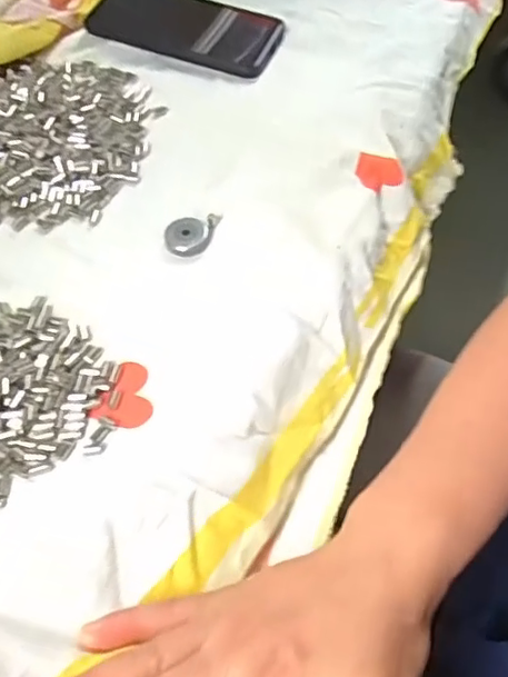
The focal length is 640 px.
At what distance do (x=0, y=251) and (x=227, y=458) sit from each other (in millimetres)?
234

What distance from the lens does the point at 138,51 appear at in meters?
0.559

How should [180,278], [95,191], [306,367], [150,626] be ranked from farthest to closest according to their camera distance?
[95,191]
[180,278]
[306,367]
[150,626]

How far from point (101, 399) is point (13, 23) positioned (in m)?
0.360

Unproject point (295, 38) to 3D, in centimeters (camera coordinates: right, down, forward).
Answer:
(3.9, -26.7, 56.9)

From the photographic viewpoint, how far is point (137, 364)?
1.279 feet

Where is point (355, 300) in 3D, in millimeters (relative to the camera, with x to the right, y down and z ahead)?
(68, -24, 412)

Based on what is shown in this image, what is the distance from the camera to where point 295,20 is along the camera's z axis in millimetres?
578

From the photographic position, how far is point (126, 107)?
52.3 cm

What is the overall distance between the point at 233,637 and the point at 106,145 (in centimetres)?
38.0

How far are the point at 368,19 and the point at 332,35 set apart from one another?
0.041 m

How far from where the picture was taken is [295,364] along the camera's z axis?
0.367 m

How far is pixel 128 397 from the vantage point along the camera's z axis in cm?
37.7

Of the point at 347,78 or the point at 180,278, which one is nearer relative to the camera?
the point at 180,278

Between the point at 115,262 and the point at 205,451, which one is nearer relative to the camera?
the point at 205,451

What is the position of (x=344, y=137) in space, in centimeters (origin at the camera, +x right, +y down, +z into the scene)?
(7.0, -15.2, 48.0)

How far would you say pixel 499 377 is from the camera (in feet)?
0.965

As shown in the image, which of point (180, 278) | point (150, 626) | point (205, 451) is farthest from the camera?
point (180, 278)

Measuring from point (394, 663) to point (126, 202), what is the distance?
0.351 metres

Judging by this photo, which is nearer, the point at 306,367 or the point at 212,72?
the point at 306,367

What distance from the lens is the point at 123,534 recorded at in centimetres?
28.5

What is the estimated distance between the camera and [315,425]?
14.27 inches

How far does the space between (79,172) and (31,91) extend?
10.6cm
